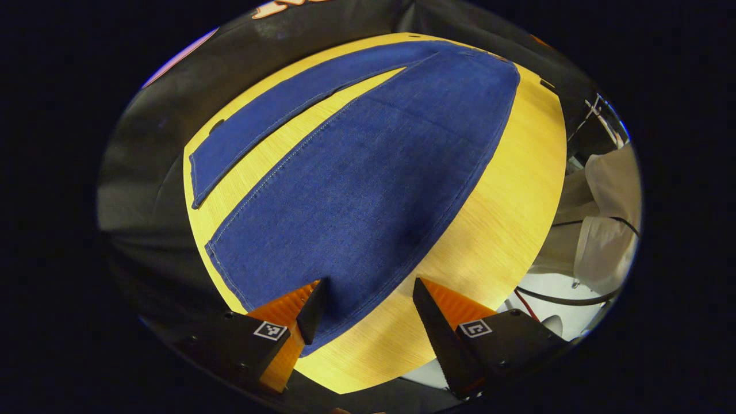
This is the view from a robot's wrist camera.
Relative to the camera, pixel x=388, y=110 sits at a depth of 17.4 centimeters.
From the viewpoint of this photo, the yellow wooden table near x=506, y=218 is 12.9 centimeters away.
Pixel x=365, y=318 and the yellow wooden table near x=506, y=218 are 15.4 centimeters apart.
